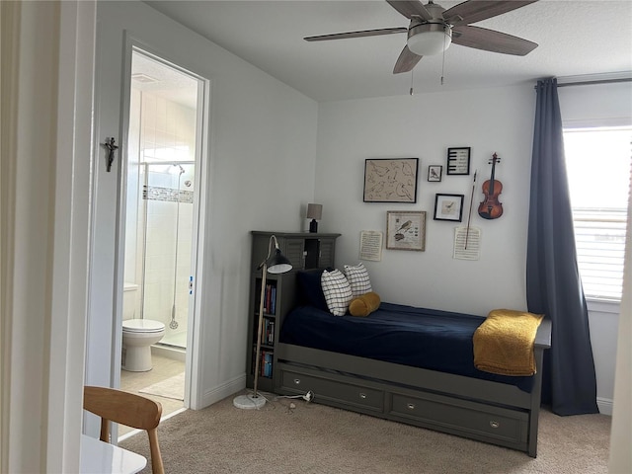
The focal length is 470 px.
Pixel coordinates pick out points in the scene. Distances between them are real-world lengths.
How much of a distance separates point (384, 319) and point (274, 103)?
6.66ft

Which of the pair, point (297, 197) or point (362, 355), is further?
point (297, 197)

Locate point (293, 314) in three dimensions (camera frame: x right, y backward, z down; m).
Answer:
(-0.18, -3.74, 0.61)

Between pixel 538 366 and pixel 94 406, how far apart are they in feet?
8.17

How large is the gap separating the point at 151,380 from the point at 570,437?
3194 millimetres

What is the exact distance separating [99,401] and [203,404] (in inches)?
80.9

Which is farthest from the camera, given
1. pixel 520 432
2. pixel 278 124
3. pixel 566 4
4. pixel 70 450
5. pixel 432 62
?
pixel 278 124

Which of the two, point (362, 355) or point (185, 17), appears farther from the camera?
point (362, 355)

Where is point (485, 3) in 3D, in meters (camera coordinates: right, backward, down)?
(0.70, -1.97, -0.97)

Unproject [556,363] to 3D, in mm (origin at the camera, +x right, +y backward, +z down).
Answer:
(1851, -3648, 977)

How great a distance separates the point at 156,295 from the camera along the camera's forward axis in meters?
4.73

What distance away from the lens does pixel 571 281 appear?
12.1 feet

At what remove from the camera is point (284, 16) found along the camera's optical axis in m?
2.80

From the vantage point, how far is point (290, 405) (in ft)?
11.4

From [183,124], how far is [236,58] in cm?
163

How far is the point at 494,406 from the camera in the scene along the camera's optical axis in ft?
9.95

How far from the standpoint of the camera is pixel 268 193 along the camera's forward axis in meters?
4.03

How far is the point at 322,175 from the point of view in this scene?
15.7 feet

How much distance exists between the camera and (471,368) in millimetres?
3072

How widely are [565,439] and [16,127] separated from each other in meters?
3.67

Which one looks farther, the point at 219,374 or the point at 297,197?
the point at 297,197

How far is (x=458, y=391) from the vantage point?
3.12m

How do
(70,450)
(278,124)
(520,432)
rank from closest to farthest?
1. (70,450)
2. (520,432)
3. (278,124)
